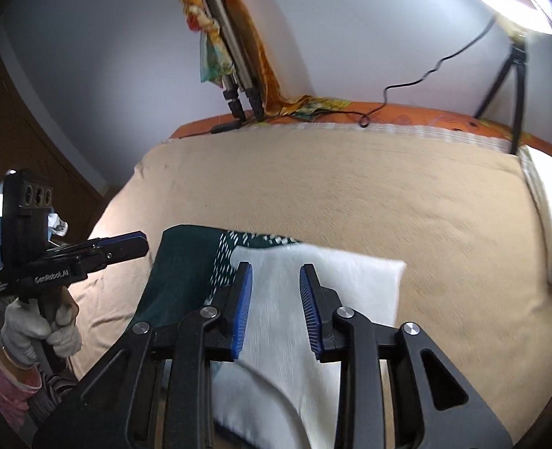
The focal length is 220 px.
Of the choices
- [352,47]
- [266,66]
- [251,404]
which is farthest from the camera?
[266,66]

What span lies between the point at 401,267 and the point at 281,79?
14.52 inches

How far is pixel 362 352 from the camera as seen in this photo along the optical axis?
57 mm

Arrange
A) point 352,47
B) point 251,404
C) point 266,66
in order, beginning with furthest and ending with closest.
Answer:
point 266,66
point 352,47
point 251,404

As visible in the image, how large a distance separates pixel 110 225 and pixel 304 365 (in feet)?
1.415

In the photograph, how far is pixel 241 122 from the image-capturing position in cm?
40.6

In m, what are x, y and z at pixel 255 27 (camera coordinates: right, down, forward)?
(-0.033, -0.334, 0.267)

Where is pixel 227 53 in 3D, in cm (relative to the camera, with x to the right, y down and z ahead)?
(-8.0, -28.3, 28.2)

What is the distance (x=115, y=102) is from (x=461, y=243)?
948 mm

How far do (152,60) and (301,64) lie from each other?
378mm

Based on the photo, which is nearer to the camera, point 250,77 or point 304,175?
point 304,175

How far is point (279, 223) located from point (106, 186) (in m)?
1.649

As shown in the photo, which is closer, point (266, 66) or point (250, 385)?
point (250, 385)

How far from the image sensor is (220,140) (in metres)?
0.381

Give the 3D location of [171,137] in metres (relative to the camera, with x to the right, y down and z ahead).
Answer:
(-0.280, -0.230, 0.513)

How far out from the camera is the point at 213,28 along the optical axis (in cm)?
23.7

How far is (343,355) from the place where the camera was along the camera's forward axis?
0.212 ft

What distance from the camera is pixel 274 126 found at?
35.7 cm

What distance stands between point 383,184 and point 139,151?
3.043ft

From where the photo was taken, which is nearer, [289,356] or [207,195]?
[289,356]

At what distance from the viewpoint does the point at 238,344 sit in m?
0.074

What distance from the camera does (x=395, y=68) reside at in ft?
0.828

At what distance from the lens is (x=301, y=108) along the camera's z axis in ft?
1.164
